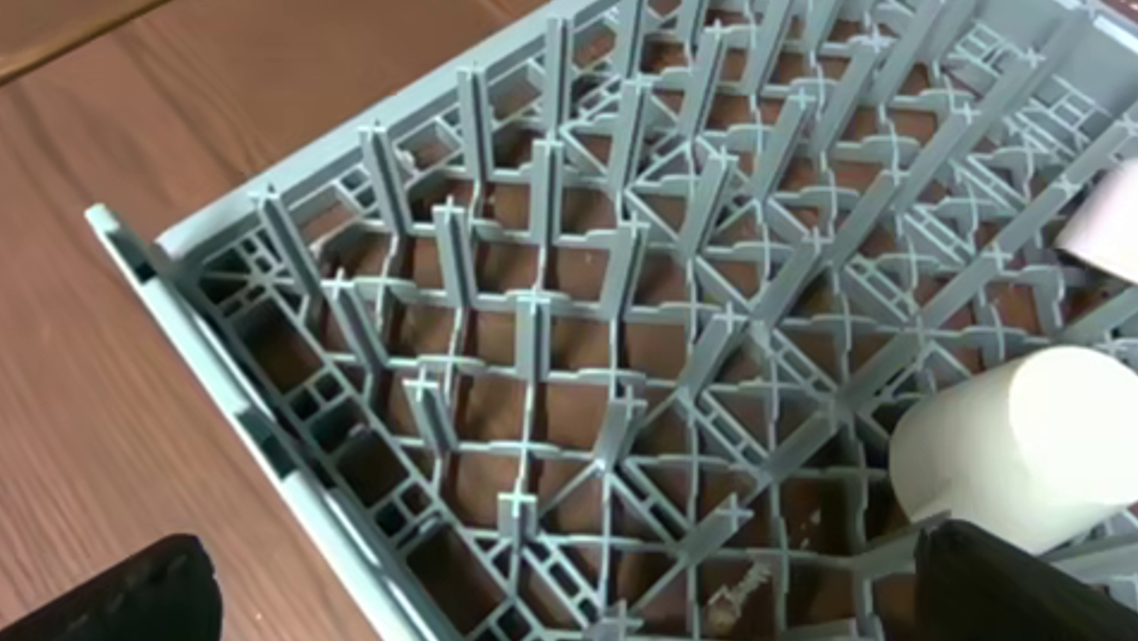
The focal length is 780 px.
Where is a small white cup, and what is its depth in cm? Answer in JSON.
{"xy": [1036, 448], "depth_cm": 26.6}
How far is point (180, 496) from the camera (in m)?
0.352
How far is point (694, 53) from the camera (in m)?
0.474
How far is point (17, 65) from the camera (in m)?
0.456
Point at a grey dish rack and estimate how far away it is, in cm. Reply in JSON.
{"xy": [792, 130], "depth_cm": 39.2}
